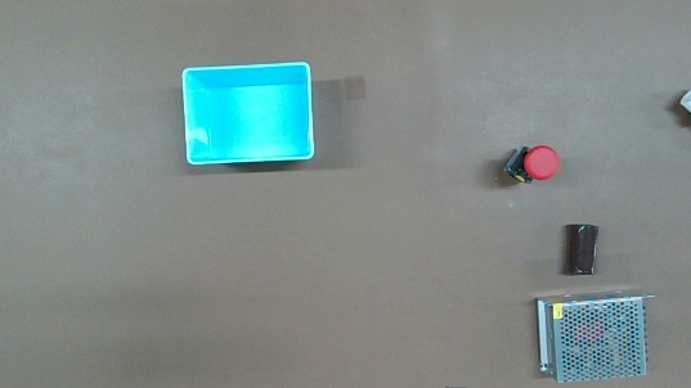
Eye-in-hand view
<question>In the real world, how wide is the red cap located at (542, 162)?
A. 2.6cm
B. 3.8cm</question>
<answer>B</answer>
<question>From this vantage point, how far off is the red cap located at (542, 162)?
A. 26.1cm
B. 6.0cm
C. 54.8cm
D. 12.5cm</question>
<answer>C</answer>
